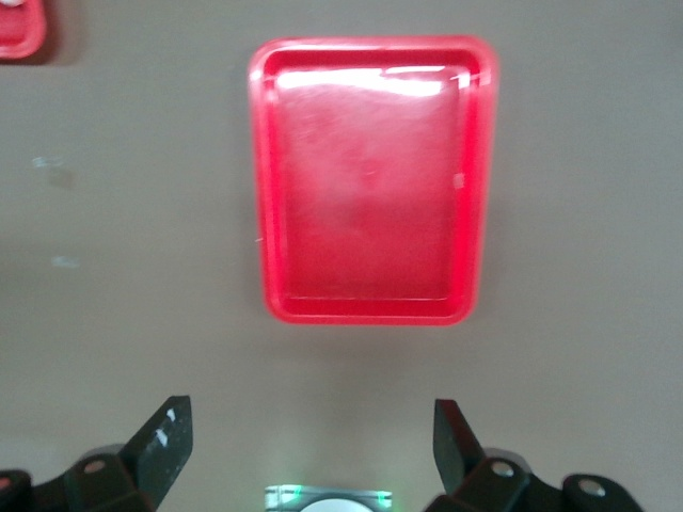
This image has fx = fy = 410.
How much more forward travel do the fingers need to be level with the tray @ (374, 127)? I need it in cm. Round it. around 34 centimetres
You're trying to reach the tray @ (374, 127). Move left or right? right
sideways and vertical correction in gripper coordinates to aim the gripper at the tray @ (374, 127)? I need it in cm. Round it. right: 5 centimetres, up: 17 centimetres
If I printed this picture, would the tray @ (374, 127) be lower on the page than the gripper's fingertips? no
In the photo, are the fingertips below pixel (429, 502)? no
